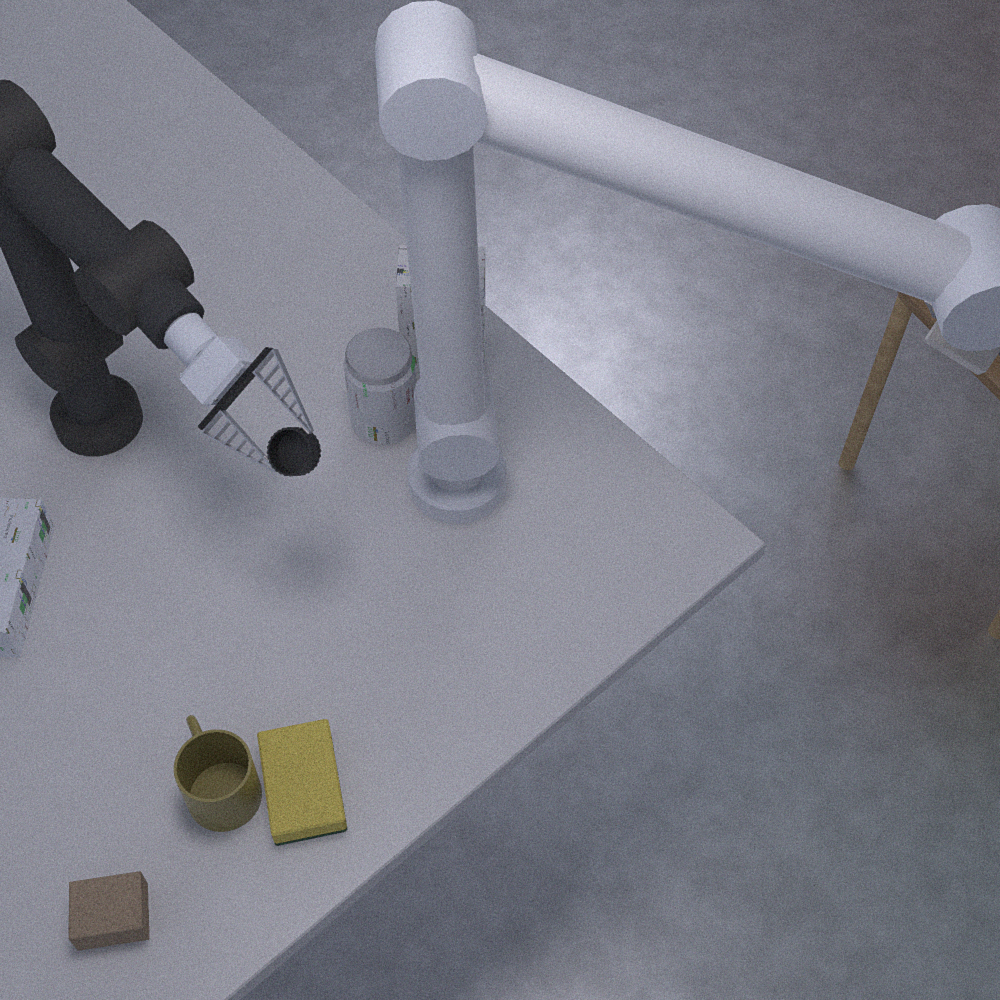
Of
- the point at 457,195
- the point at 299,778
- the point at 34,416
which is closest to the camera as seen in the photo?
the point at 457,195

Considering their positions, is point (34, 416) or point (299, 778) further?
point (34, 416)

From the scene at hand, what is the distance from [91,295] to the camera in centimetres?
140.7

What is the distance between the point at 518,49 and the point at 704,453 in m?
1.092

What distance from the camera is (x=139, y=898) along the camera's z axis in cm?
136.8

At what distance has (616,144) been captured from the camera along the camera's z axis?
1.179 metres

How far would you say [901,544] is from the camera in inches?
94.57

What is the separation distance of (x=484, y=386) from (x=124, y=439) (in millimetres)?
438

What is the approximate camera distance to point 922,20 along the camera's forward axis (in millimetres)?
3140

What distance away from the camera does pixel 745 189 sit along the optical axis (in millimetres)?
1197

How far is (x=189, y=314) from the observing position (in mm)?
1391

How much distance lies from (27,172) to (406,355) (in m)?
0.455

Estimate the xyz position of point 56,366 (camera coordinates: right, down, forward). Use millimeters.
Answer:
(-473, -142, 1548)

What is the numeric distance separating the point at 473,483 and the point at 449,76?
0.588 m

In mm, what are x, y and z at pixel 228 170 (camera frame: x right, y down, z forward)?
(-366, -444, 1955)

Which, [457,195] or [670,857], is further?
[670,857]

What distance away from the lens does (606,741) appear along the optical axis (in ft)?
7.225
